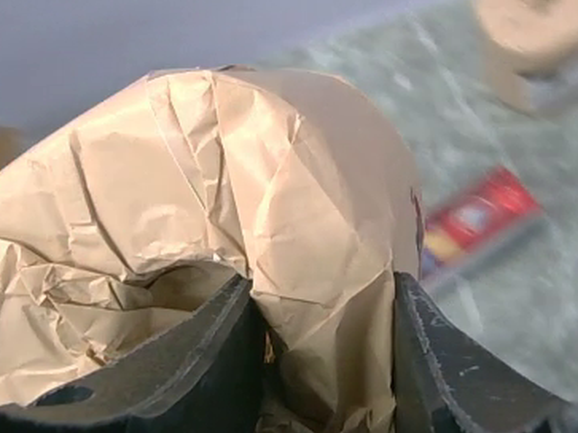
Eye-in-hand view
### Which one is more distant from the lens: pixel (566, 276) or pixel (199, 142)?
Pixel (566, 276), by depth.

### what's the real distance the crumpled kraft-brown paper roll near (191, 236) to pixel (218, 268)
Answer in centimetres.
Around 1.4 centimeters, point to point.

### Need the farther of pixel (507, 94) and pixel (66, 244) from the camera.
Pixel (507, 94) is the farther one.

### the depth at the crumpled kraft-brown paper roll near (191, 236), in centimetres?
13.2 centimeters.

### distance camera pixel (218, 268)
Answer in centimetres.
It's 14.2 centimeters away.

